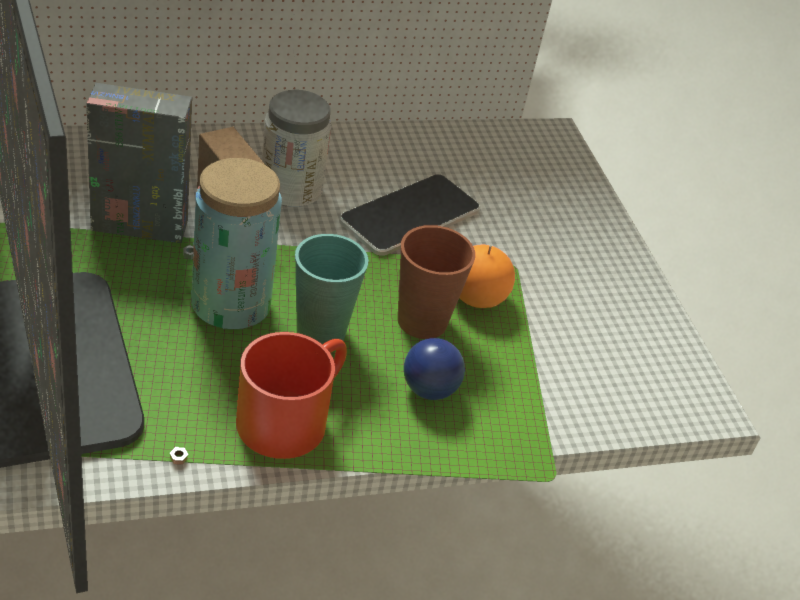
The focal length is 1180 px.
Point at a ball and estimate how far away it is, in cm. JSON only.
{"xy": [434, 369], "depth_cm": 106.5}
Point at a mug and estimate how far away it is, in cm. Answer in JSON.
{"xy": [286, 376], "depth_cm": 106.6}
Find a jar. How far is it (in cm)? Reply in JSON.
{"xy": [297, 144], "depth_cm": 122.1}
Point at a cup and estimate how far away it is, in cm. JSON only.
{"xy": [427, 288], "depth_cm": 110.7}
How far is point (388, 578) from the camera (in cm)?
186.5
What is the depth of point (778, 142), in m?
3.001
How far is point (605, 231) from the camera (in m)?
1.336
